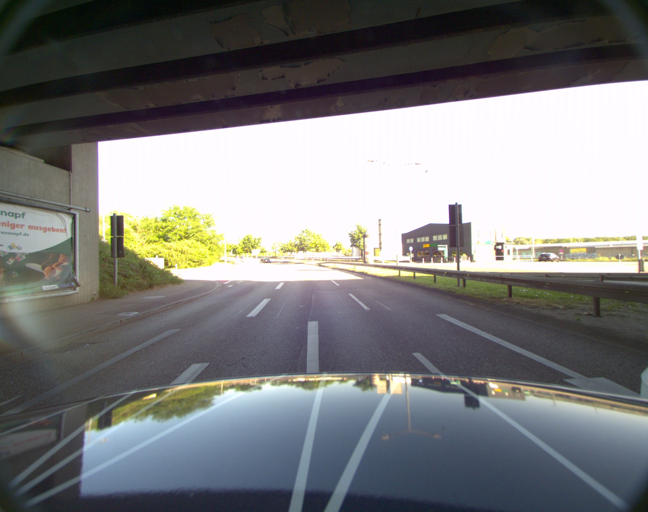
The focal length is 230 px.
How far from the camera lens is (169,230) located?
55.0m

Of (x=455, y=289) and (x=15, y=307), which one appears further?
(x=455, y=289)

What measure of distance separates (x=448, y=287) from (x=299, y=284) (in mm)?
8536

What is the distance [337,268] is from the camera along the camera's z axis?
100ft

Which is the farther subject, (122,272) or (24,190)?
(122,272)

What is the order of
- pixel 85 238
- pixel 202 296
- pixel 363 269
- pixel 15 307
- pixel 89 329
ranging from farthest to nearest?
pixel 363 269 > pixel 202 296 > pixel 85 238 > pixel 15 307 > pixel 89 329

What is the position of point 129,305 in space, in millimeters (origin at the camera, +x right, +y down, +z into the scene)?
(-7050, 1697, 8194)

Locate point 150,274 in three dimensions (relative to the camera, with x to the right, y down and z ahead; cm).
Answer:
(-995, 89, 1298)

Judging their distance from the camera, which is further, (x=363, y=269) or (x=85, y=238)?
(x=363, y=269)

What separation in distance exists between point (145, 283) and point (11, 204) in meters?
6.74

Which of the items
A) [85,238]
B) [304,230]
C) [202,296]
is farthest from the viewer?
[304,230]

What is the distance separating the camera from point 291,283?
15.4 metres

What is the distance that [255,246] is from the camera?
55183 mm

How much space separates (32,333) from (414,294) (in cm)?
1138

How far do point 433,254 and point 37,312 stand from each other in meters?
52.9

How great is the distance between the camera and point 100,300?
8499 mm

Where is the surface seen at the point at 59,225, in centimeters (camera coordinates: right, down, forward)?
(-837, -104, 717)

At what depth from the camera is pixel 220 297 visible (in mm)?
10926

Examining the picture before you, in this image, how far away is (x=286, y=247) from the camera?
71.6 metres

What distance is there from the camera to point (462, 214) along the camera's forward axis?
953 centimetres

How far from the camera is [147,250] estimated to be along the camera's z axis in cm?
4053

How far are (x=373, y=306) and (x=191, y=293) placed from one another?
9.02 m

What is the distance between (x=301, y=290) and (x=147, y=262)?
984 centimetres
